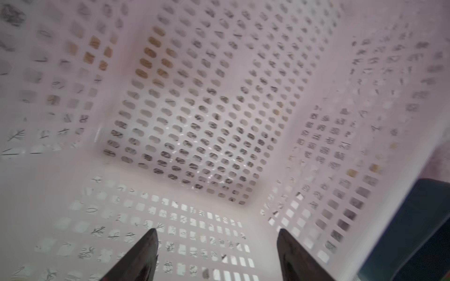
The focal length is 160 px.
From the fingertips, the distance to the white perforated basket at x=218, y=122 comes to 11 cm.
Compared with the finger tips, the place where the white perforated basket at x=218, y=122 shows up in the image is higher.
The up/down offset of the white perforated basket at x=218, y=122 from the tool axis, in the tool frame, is 3 cm up.
